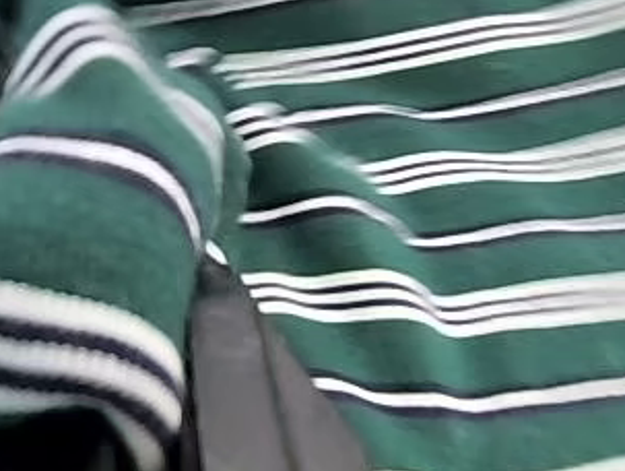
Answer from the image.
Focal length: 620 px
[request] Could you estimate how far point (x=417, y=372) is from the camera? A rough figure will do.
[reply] 5 inches
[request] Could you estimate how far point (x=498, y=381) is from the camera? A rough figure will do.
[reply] 6 inches
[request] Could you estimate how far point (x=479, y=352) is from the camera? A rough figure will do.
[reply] 6 inches
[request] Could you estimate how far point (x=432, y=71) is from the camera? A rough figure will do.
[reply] 7 inches
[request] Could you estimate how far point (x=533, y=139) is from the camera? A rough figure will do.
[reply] 7 inches
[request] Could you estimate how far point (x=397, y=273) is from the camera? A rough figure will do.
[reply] 6 inches
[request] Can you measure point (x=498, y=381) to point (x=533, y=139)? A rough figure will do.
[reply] 3 inches
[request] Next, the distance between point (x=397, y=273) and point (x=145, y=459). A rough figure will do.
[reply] 4 inches
